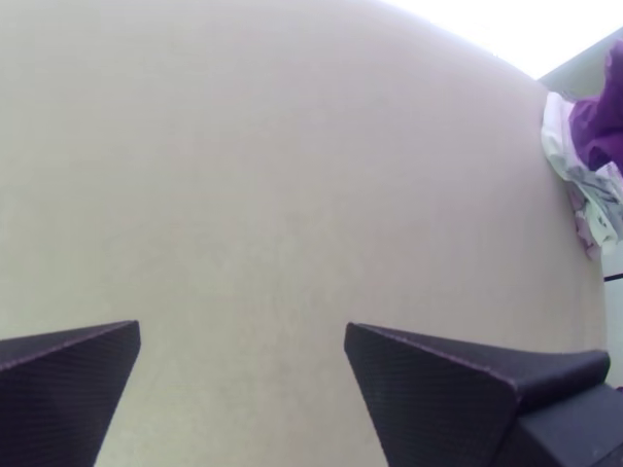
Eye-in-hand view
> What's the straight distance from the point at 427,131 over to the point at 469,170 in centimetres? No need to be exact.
Approx. 7 cm.
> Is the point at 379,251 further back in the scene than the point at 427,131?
No.
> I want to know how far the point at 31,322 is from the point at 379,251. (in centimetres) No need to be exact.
Approx. 26 cm.
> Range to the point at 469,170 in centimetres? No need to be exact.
Approx. 39 cm.
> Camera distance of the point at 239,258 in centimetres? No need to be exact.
Approx. 23 cm.
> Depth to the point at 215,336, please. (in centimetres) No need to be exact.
Approx. 21 cm.
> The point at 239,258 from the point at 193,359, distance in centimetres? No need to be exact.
Approx. 7 cm.
